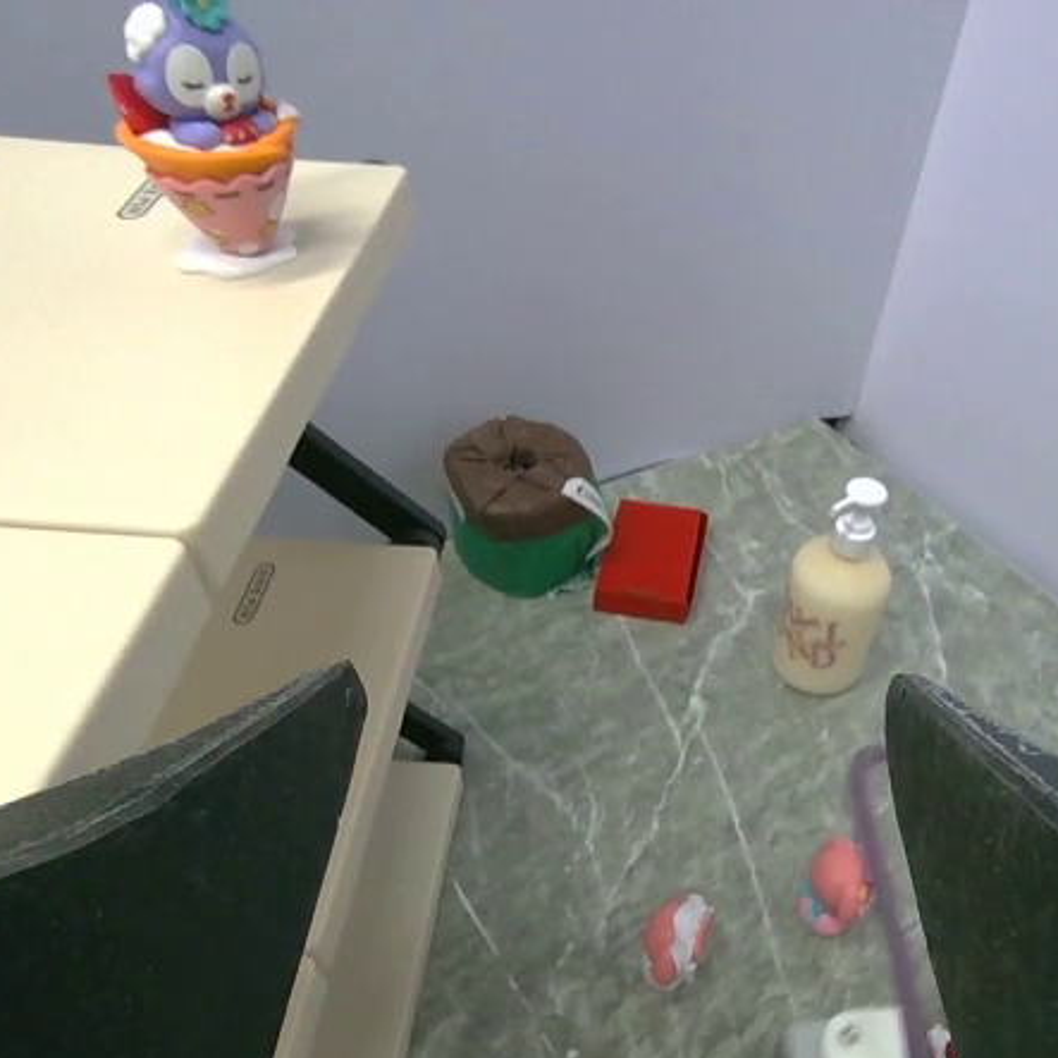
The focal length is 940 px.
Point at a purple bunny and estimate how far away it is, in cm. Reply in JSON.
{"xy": [194, 58], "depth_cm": 26.4}
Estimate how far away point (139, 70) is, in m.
0.265
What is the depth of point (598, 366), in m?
0.853
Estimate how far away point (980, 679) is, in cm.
79.8
